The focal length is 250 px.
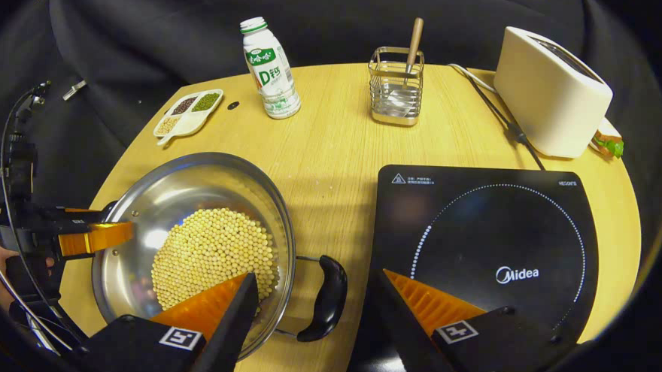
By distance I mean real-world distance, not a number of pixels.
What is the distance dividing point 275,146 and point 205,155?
0.426 ft

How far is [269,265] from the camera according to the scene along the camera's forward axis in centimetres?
22.7

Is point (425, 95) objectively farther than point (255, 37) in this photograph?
Yes

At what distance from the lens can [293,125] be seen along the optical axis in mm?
390

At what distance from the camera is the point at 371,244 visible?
0.24 m

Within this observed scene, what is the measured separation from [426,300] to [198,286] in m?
0.24

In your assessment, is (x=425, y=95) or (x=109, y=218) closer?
(x=109, y=218)

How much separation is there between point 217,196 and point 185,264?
0.11 meters

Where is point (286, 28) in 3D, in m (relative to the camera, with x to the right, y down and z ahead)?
(-0.113, -0.483, 0.519)

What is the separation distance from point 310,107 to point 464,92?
0.998 feet

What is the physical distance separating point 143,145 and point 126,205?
0.30 meters

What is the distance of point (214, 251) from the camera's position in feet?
0.82

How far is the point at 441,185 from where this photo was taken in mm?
218

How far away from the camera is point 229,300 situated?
4.37 inches

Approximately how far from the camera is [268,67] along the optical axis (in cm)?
31.8

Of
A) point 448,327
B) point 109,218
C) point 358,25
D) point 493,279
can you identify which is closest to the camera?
point 448,327

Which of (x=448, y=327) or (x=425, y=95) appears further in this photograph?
(x=425, y=95)

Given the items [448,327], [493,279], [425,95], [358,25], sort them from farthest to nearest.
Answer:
[358,25] > [425,95] > [493,279] > [448,327]

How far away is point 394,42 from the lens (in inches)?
21.00

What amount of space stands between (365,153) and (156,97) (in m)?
0.77

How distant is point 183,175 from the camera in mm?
263

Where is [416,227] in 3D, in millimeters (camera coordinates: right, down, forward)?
(74, 41, 197)

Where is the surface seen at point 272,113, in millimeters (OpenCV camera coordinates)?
(-101, -143, 397)
